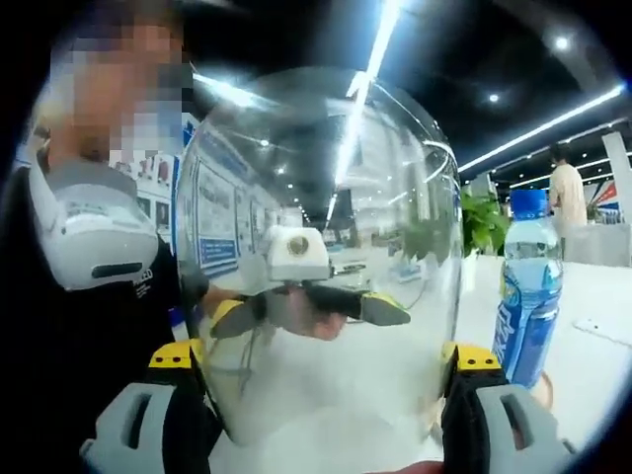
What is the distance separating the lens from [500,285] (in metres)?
0.484

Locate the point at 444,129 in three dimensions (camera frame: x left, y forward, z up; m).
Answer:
(-2.081, 2.764, 1.944)

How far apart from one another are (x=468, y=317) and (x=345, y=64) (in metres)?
2.535

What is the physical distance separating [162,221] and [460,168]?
5.403 meters

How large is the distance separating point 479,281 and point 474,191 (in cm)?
454.9

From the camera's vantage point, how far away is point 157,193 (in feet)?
4.311

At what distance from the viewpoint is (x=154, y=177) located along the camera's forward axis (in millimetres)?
1265

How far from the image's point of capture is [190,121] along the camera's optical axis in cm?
173.2

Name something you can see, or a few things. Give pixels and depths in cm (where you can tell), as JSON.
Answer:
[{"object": "green plant", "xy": [483, 223], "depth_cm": 41.7}, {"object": "bottle", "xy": [528, 286]}]

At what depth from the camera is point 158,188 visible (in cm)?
132.3

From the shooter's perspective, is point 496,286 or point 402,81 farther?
point 402,81

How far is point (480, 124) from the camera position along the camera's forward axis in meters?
2.311

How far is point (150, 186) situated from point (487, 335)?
81.67 inches

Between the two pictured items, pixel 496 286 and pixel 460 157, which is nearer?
pixel 496 286

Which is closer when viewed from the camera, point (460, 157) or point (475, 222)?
point (475, 222)

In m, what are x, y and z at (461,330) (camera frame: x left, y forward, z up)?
(-0.265, 0.312, -0.168)

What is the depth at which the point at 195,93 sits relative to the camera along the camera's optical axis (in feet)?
5.382

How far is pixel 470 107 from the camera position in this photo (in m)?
2.023
